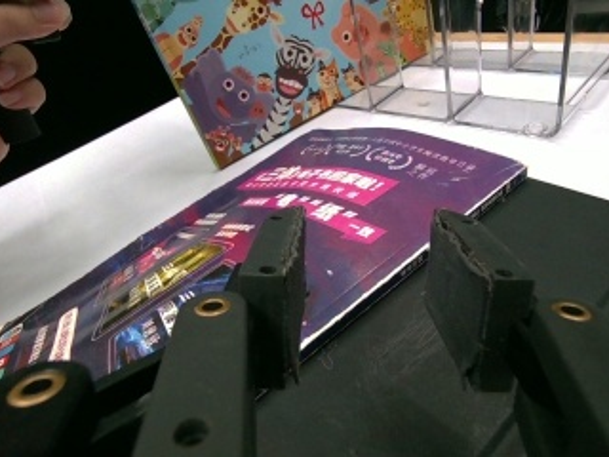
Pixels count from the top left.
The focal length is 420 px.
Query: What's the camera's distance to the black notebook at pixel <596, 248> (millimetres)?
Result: 142 mm
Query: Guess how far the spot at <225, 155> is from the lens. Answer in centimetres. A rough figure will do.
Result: 36 cm
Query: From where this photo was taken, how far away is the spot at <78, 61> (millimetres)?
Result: 927 mm
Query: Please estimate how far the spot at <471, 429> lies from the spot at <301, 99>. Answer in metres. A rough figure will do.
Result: 0.32 m
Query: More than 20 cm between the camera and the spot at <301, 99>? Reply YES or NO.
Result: YES
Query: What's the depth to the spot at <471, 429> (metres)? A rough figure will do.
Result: 0.11 m
